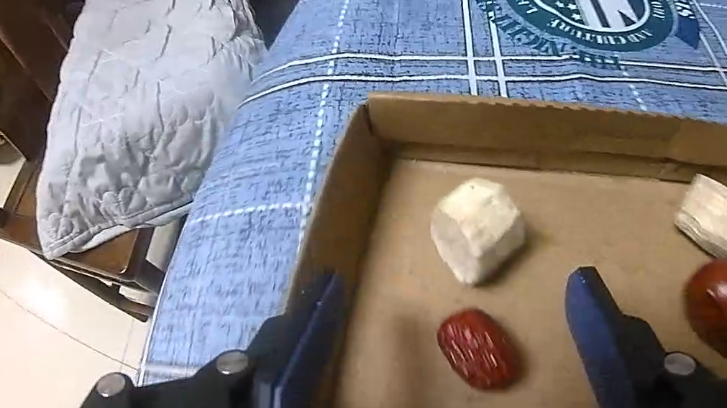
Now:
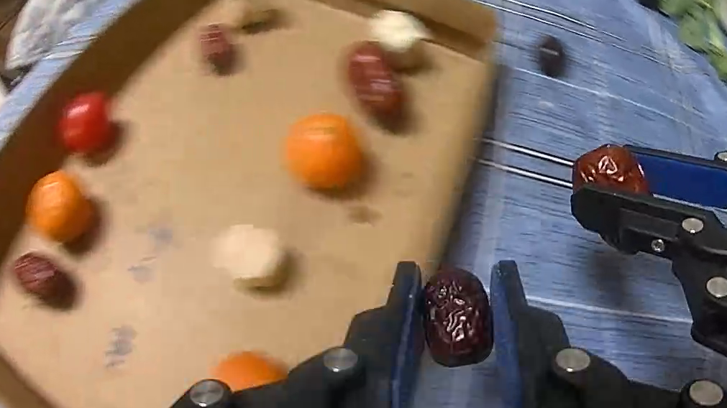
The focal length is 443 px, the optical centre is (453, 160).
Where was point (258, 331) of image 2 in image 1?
out of view
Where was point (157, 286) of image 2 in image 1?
out of view
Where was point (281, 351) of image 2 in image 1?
out of view
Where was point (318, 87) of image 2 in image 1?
hidden
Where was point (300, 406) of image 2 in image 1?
on the gripper
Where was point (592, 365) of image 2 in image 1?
on the gripper
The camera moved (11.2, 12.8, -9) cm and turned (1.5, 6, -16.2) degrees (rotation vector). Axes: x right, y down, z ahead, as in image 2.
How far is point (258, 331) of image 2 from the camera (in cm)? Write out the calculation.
Match in image 1: out of view, so can't triangulate
Depth by eye ≈ 15.7 cm
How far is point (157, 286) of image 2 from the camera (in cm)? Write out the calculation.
Match in image 1: out of view, so can't triangulate
Depth by eye ≈ 15.2 cm
